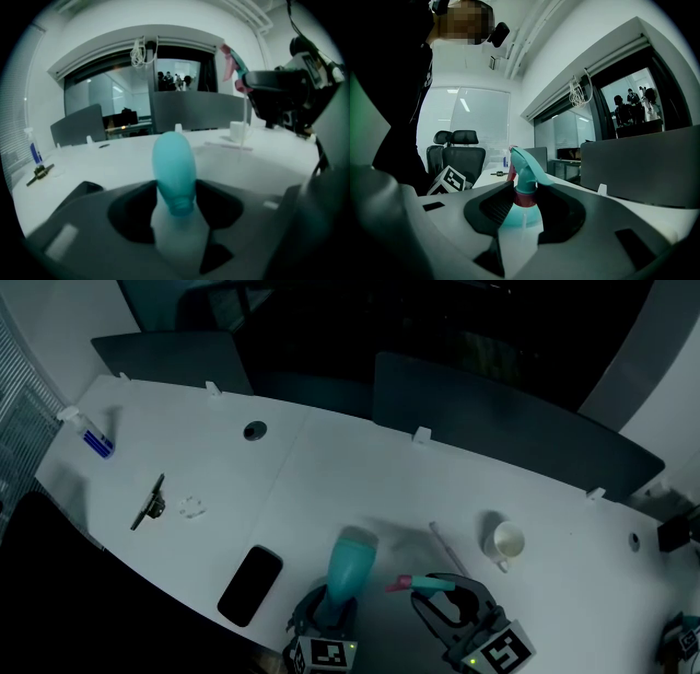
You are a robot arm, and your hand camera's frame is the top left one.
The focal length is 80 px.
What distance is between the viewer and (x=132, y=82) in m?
0.912

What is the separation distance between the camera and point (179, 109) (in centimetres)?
46.2

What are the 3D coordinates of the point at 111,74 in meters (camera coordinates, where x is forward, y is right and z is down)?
(0.807, -0.930, -0.940)

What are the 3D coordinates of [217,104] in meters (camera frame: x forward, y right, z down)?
(0.486, 0.278, -0.242)

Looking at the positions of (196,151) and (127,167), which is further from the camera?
(196,151)

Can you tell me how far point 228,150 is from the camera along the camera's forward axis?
0.250 metres

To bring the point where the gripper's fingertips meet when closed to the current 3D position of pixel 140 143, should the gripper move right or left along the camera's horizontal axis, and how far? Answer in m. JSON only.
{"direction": "left", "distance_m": 0.173}

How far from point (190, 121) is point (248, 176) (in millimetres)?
418

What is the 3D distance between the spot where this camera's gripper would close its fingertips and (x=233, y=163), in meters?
0.156

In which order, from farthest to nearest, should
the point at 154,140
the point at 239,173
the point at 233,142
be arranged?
the point at 154,140, the point at 233,142, the point at 239,173

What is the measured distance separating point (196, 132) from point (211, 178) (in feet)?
1.229

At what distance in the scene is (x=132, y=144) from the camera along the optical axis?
1.205 ft

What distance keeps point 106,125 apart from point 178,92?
1408 millimetres

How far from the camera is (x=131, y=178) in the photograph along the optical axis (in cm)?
16.1

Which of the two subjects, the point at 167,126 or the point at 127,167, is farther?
the point at 167,126

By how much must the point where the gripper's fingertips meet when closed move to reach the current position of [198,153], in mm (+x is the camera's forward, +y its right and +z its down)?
(143, 62, -14)

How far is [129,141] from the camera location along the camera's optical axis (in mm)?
419

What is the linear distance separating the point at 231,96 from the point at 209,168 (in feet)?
1.901

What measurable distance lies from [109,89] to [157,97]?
111.1 cm

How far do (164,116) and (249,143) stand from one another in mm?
451

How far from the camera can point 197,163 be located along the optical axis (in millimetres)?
199

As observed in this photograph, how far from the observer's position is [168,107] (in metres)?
0.449

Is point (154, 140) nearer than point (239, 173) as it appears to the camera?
No

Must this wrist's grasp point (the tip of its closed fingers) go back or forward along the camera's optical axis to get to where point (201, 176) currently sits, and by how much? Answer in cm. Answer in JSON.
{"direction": "forward", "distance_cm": 4.5}

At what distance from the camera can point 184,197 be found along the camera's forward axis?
0.262 ft

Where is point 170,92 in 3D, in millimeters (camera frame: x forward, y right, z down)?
(423, -32, -273)

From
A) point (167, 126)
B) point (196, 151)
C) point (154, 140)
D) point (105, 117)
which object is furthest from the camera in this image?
point (105, 117)
